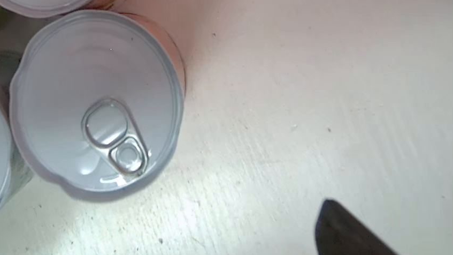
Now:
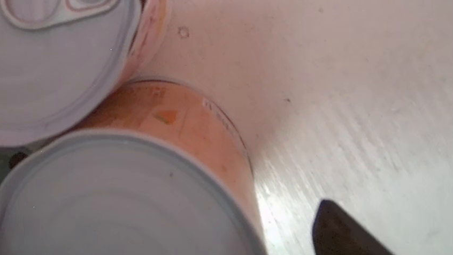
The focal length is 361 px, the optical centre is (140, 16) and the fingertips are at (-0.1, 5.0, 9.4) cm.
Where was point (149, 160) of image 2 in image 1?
[121, 29]
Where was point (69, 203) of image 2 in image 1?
[71, 52]
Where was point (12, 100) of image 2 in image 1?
out of view
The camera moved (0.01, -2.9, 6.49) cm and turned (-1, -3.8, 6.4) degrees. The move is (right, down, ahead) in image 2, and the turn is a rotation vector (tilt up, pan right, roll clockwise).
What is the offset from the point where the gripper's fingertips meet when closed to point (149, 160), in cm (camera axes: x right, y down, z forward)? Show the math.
Same point in image 1: (121, 29)
Lens distortion: small
Corrected for the turn = (121, 29) rotated by (1, 3.8, -6.4) degrees = (146, 23)
Parallax in y = 23 - 160 = -137 px
Pixels from centre = 23 - 16 = 7 px
Depth = (focal length * move down - pixels from centre * move ahead) / parallax = (361 * (-2.9) - 7 * 6.49) / (-137) = (-1046.9 - 45.43) / (-137) = -1092.33 / (-137) = 8.0 cm
Right of the camera ~ 0.2 cm
Down from the camera ~ 3.0 cm
Offset = (right, down, depth) - fingertips = (0.2, 3.0, 8.0) - (-0.1, 5.0, 9.4) = (0.3, -2.0, -1.4) cm
Between the fingers? no
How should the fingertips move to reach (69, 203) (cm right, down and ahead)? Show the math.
Same point in image 1: (71, 52)
Lens distortion: small
Corrected for the turn = (71, 52) rotated by (1, 3.8, -6.4) degrees = (100, 51)
Parallax in y = 51 - 203 = -152 px
Pixels from centre = 51 - 16 = 35 px
Depth = (focal length * move down - pixels from centre * move ahead) / parallax = (361 * (-2.9) - 35 * 6.49) / (-152) = (-1046.9 - 227.15) / (-152) = -1274.05 / (-152) = 8.4 cm
Right of the camera ~ -1.6 cm
Down from the camera ~ 4.1 cm
Offset = (right, down, depth) - fingertips = (-1.6, 4.1, 8.4) - (-0.1, 5.0, 9.4) = (-1.5, -0.9, -1.0) cm
Between the fingers? maybe
